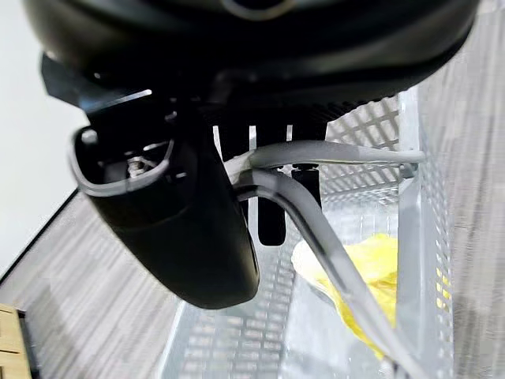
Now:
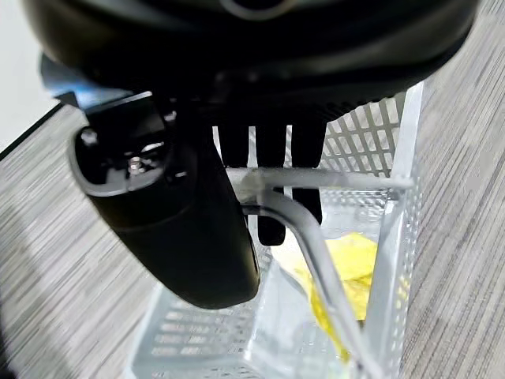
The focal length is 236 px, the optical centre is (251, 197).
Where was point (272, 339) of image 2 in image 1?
[308, 362]
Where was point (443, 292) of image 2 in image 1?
[468, 284]
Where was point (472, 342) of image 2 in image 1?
out of view
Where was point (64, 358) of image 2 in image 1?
out of view
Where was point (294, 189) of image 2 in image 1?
moved
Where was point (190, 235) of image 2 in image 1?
on the gripper
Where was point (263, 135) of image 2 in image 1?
on the gripper
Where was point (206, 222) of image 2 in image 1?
on the gripper
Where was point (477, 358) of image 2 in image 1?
out of view
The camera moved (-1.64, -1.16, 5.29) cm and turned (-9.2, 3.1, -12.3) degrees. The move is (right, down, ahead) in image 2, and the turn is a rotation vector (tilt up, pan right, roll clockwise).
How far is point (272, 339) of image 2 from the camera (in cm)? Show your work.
Match in image 1: (308, 362)
Lens distortion: small
Corrected for the turn = (308, 362) rotated by (9.2, -3.1, 12.3) degrees = (261, 316)
Parallax in y = 316 - 339 = -23 px
Pixels from centre = 316 - 197 = 119 px
Depth = (focal length * move down - pixels from centre * move ahead) / parallax = (236 * (-1.16) - 119 * 5.29) / (-23) = (-273.76 - 629.51) / (-23) = -903.27 / (-23) = 39.3 cm
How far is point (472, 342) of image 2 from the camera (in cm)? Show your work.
Match in image 1: out of view, so can't triangulate
Depth by eye ~ 46.9 cm
